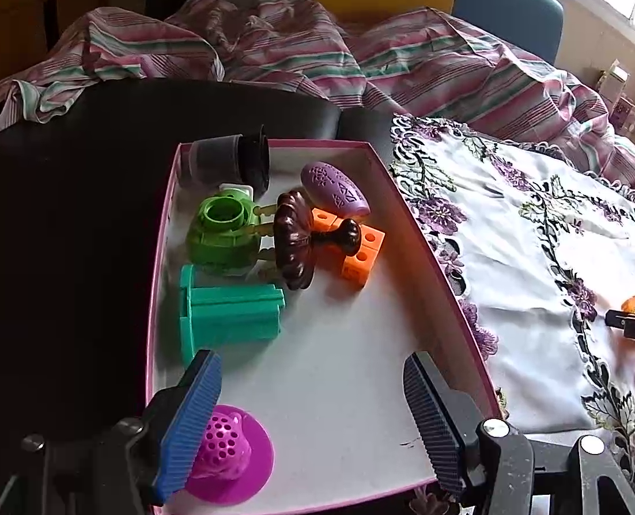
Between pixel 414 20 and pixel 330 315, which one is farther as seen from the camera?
pixel 414 20

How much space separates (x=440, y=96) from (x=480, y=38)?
0.25 metres

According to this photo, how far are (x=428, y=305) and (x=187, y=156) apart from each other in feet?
0.78

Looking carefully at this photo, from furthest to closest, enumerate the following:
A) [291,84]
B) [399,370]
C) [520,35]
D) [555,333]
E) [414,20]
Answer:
[520,35] > [414,20] > [291,84] > [555,333] > [399,370]

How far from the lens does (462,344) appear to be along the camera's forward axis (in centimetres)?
20.7

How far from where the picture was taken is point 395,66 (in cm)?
63.3

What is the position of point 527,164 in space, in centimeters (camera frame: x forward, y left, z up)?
(46.2, -32.1, 14.3)

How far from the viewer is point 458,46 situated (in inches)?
24.56

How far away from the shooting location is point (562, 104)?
0.56 metres

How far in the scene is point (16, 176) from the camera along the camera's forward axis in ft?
0.95

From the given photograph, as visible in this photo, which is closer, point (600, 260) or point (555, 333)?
point (555, 333)

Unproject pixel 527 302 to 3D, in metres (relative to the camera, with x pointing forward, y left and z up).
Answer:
(0.275, -0.187, -0.039)

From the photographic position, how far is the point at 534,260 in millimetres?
319

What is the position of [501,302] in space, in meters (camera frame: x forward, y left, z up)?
(0.268, -0.154, -0.037)

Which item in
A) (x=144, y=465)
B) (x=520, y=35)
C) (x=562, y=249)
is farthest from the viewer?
(x=520, y=35)

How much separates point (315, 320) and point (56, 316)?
0.19 meters

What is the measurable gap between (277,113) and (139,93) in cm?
21.8

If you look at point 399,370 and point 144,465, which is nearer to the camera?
point 144,465

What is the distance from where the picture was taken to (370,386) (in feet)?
0.66

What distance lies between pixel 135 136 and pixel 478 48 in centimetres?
69.8

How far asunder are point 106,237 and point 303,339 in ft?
0.60

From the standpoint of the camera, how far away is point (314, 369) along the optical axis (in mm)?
204

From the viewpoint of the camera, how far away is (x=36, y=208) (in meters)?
0.27
